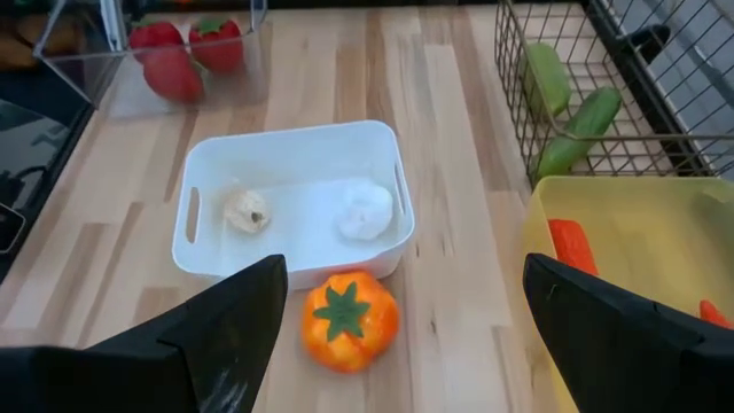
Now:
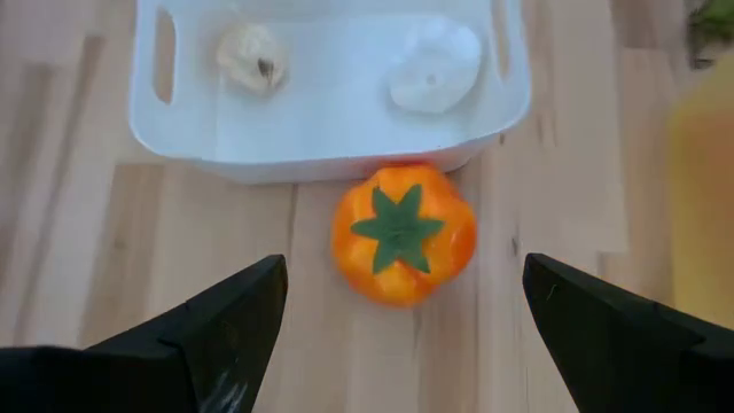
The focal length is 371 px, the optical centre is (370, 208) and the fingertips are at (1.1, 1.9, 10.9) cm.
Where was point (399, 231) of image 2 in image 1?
[343, 312]
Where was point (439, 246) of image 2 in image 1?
[370, 320]
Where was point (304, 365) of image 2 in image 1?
out of view
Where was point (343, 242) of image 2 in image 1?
[308, 324]
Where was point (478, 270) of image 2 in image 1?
[408, 346]
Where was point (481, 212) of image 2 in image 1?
[406, 306]
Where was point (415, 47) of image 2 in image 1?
[350, 198]
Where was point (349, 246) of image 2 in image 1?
[312, 325]
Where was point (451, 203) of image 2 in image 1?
[376, 291]
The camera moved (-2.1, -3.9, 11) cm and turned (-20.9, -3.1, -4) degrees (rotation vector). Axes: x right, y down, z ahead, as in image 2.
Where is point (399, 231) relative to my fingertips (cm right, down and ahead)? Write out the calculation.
Match in image 1: (343, 312)
Lens distortion: small
Corrected for the turn = (343, 312) rotated by (20.9, 3.1, 4) degrees = (362, 173)
Parallax in y = 173 - 231 = -58 px
Pixels from centre = 173 - 208 = -35 px
Depth = (focal length × move down - pixels from centre × move ahead) / parallax = (371 × (-3.9) - (-35) × 11) / (-58) = (-1446.9 - (-385)) / (-58) = -1061.9 / (-58) = 18.3 cm
Right of the camera = (x - centre x) × depth / focal length = (399 - 370) × 18.3 / 371 = 1.4 cm
Down from the camera = (y - centre y) × depth / focal length = (231 - 208) × 18.3 / 371 = 1.1 cm
Offset = (right, down, depth) - fingertips = (1.4, 1.1, 18.3) - (1.1, 1.9, 10.9) = (0.3, -0.8, 7.4) cm
Between the fingers? no
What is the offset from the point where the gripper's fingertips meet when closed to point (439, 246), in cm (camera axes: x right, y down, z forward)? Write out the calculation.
Match in image 1: (370, 320)
Lens distortion: small
Corrected for the turn = (370, 320) rotated by (20.9, 3.1, 4) degrees = (387, 182)
Parallax in y = 182 - 246 = -64 px
Pixels from centre = 182 - 208 = -26 px
Depth = (focal length × move down - pixels from centre × move ahead) / parallax = (371 × (-3.9) - (-26) × 11) / (-64) = (-1446.9 - (-286)) / (-64) = -1160.9 / (-64) = 18.1 cm
Right of the camera = (x - centre x) × depth / focal length = (439 - 370) × 18.1 / 371 = 3.4 cm
Down from the camera = (y - centre y) × depth / focal length = (246 - 208) × 18.1 / 371 = 1.9 cm
Offset = (right, down, depth) - fingertips = (3.4, 1.9, 18.1) - (1.1, 1.9, 10.9) = (2.3, 0.0, 7.2) cm
Between the fingers? no
